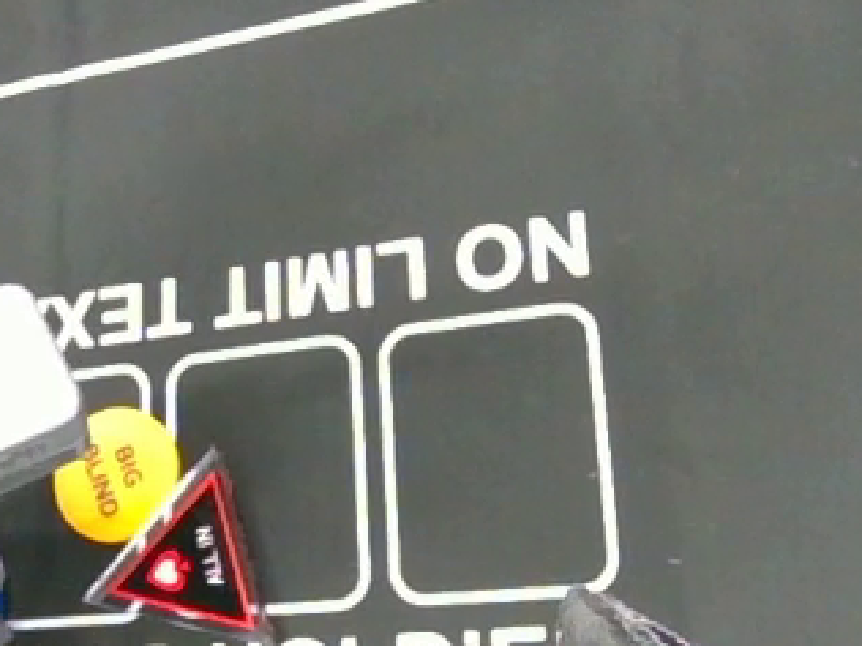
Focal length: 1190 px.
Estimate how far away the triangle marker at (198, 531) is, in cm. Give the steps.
Physical span ≈ 6.1 cm
Edge pixels: (178, 622), (218, 449)
Span in pixels = √((218 − 178)² + (622 − 449)²) = 178 px
Depth = focal length × physical span ÷ span in pixels = 1190 × 6.1 ÷ 178 = 40.8 cm
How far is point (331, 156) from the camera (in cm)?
42.5
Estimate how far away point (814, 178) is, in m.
0.36
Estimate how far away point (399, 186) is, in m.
0.41
